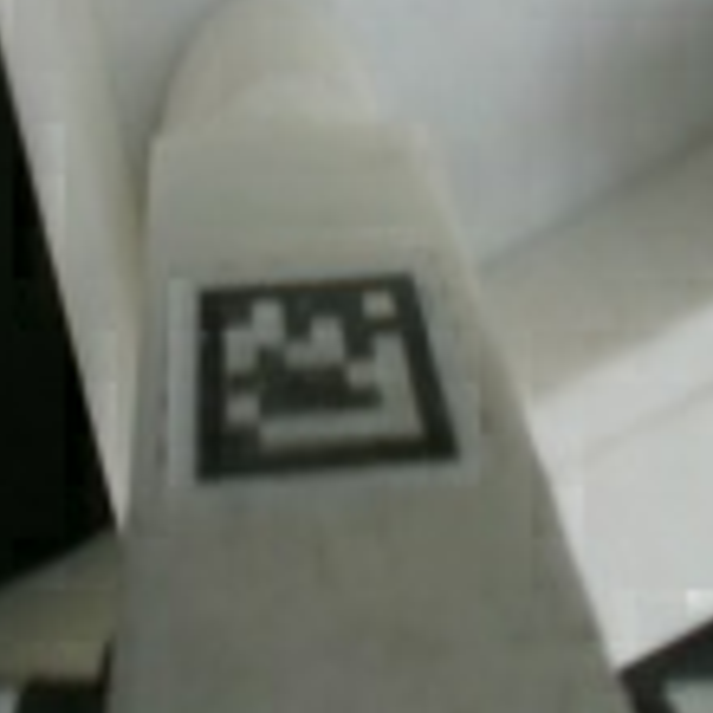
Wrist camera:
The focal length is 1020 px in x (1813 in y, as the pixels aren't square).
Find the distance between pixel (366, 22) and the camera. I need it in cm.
about 14.7 cm
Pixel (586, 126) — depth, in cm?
about 15.7 cm
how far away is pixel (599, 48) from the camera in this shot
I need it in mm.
about 154 mm
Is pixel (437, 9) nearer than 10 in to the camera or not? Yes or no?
yes
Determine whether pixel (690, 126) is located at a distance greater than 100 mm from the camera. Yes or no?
yes
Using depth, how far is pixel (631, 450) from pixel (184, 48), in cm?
about 6.9 cm
